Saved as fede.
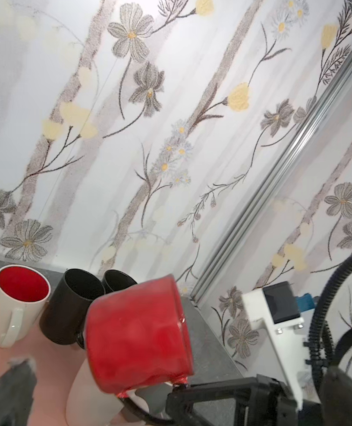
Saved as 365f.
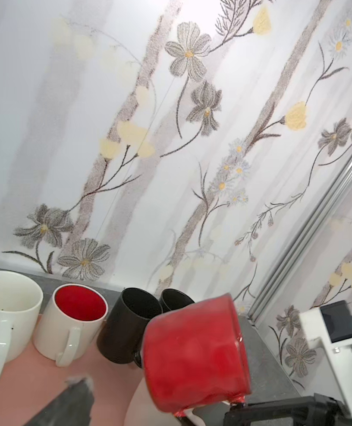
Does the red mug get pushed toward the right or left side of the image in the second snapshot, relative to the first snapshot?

Right

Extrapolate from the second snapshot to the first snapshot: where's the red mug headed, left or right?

Left

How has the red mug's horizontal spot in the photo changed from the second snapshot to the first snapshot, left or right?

Left

